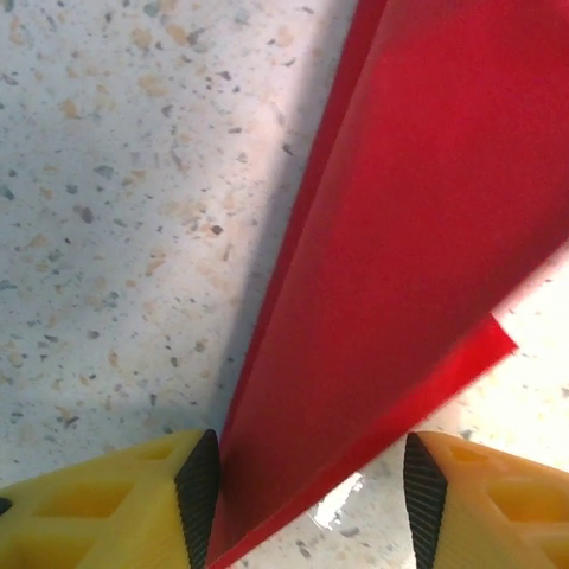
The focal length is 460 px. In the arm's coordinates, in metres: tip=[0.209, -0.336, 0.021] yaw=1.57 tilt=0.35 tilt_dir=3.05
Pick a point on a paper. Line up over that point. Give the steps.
Paper: at (435, 202)
Spot straight below the gripper: (310, 453)
Error right in the picture ≈ 0.023 m
Error up in the picture ≈ 0.050 m
Picture right, in the arm's axes = (cos(yaw), sin(yaw)) = (cos(1.57), sin(1.57)) = (0.001, 1.000)
Picture up, in the arm's axes = (-sin(yaw), cos(yaw)) = (-1.000, 0.001)
Move = error right × picture right + error up × picture up = 0.023 × (0.001, 1.000) + 0.050 × (-1.000, 0.001) = (-0.050, 0.023) m
New position = tip + move = (0.209, -0.336) + (-0.050, 0.023) = (0.159, -0.313) m
Distance to move = √((-0.050)² + 0.023²) = 0.055 m
Lined up to begin with (within 0.02 m)? 0.055 ≥ 0.02, so no
